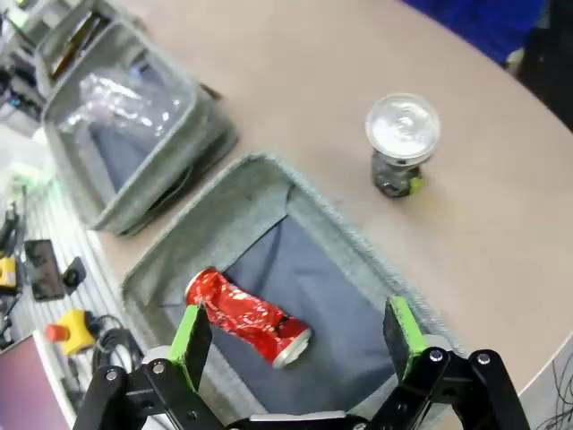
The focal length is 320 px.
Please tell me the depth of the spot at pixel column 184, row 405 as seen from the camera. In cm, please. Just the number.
8.2
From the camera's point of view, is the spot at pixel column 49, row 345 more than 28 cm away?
Yes
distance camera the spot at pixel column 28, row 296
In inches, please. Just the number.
25.0
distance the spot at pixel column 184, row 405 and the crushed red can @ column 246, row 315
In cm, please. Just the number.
21.9
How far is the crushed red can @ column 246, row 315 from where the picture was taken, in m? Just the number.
0.298
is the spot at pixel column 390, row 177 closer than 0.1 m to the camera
No
